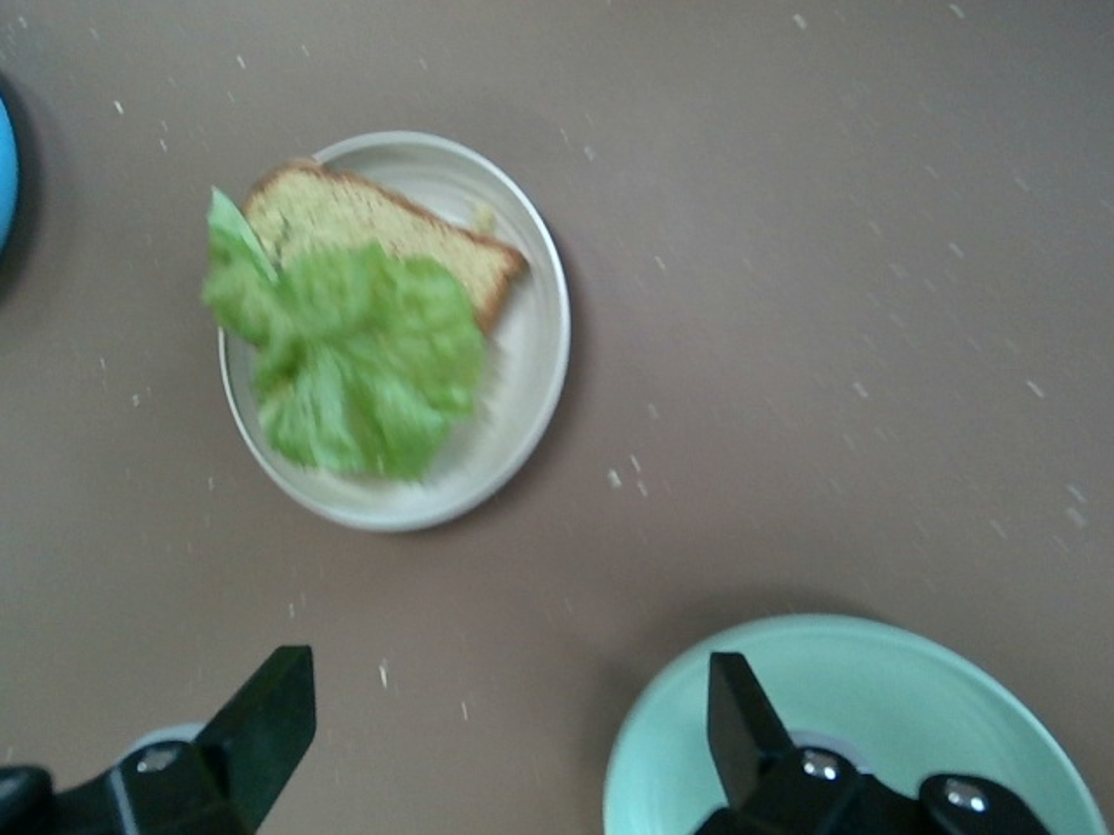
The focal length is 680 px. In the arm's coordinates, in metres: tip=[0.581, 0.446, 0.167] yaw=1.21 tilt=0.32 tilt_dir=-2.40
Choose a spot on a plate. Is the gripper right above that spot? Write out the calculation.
Plate: pixel (442, 174)
Spot straight below the gripper: (636, 550)
Gap right in the image ~ -0.093 m
Gap up in the image ~ 0.189 m
Image right, in the arm's axes = (cos(yaw), sin(yaw)) = (cos(1.21), sin(1.21)) = (0.353, 0.936)
Image up, in the arm's axes = (-sin(yaw), cos(yaw)) = (-0.936, 0.353)
Move = gap right * image right + gap up * image up = -0.093 * (0.353, 0.936) + 0.189 * (-0.936, 0.353) = (-0.210, -0.020) m
Goal = tip + move = (0.581, 0.446) + (-0.210, -0.020) = (0.371, 0.426) m
Length of the move = sqrt((-0.210)**2 + (-0.020)**2) = 0.211 m
Lined up (within 0.02 m)? 0.211 >= 0.02, so no
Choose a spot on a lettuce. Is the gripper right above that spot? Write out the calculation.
Lettuce: pixel (366, 338)
Spot straight below the gripper: (636, 550)
Gap right in the image ~ -0.128 m
Gap up in the image ~ 0.106 m
Image right, in the arm's axes = (cos(yaw), sin(yaw)) = (cos(1.21), sin(1.21)) = (0.353, 0.936)
Image up, in the arm's axes = (-sin(yaw), cos(yaw)) = (-0.936, 0.353)
Move = gap right * image right + gap up * image up = -0.128 * (0.353, 0.936) + 0.106 * (-0.936, 0.353) = (-0.144, -0.082) m
Goal = tip + move = (0.581, 0.446) + (-0.144, -0.082) = (0.437, 0.364) m
Length of the move = sqrt((-0.144)**2 + (-0.082)**2) = 0.166 m
Lined up (within 0.02 m)? 0.166 >= 0.02, so no
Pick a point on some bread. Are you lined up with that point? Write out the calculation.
Bread: pixel (307, 207)
Spot straight below the gripper: (636, 550)
Gap right in the image ~ -0.158 m
Gap up in the image ~ 0.173 m
Image right, in the arm's axes = (cos(yaw), sin(yaw)) = (cos(1.21), sin(1.21)) = (0.353, 0.936)
Image up, in the arm's axes = (-sin(yaw), cos(yaw)) = (-0.936, 0.353)
Move = gap right * image right + gap up * image up = -0.158 * (0.353, 0.936) + 0.173 * (-0.936, 0.353) = (-0.218, -0.087) m
Goal = tip + move = (0.581, 0.446) + (-0.218, -0.087) = (0.363, 0.359) m
Length of the move = sqrt((-0.218)**2 + (-0.087)**2) = 0.235 m
Lined up (within 0.02 m)? 0.235 >= 0.02, so no
